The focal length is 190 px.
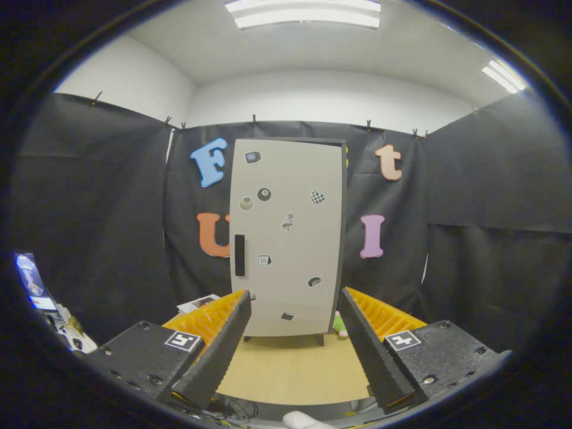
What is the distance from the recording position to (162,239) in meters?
1.05

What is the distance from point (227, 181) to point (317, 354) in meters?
1.17

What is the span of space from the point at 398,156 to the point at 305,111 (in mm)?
736

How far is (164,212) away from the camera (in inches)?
42.42

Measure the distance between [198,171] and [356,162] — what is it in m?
1.02

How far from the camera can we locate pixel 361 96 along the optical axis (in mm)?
1137

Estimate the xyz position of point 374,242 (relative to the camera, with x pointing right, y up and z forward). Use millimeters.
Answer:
(538, -193, 1072)

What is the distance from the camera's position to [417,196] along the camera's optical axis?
1025 mm

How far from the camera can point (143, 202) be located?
90.8 centimetres

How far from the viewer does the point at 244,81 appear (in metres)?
1.28

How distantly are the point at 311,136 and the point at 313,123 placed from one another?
0.12 m

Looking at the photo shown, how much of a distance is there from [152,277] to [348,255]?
1239mm

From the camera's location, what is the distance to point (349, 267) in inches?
42.93

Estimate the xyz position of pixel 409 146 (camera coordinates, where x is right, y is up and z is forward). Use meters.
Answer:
(0.847, 0.539, 1.039)

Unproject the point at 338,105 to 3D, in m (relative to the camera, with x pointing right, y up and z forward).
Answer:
(0.377, 0.920, 1.156)

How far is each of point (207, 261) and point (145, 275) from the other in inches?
17.25

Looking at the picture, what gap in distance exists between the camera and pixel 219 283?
3.563ft

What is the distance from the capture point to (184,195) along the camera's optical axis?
1.11m
